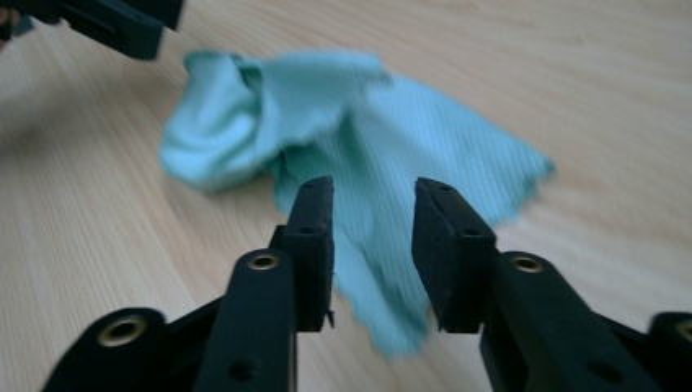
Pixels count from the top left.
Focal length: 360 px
estimated depth of point (93, 134) (inches): 10
range to point (123, 286) (inches): 7
point (299, 170) z-depth (inches): 8
depth at point (250, 20) (inches): 12
point (501, 26) camera depth (inches): 10
camera proximity point (307, 327) vs point (668, 222): point (307, 327)
dist point (250, 20) to point (93, 134) (inches): 6
3D dist point (123, 286) to point (307, 327) (inches): 5
